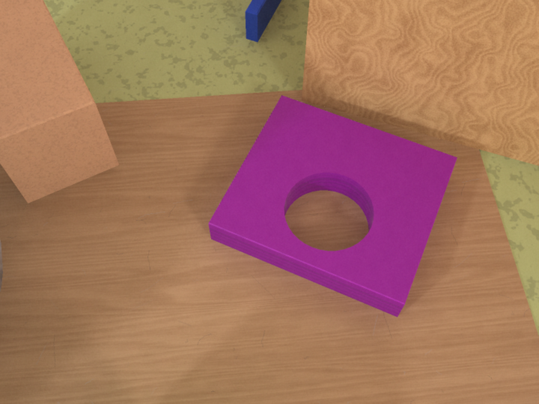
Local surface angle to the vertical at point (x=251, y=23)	0°
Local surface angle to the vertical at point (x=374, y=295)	1°
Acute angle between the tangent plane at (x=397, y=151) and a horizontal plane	0°
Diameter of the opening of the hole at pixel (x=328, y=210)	4.4 cm
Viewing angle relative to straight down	30°
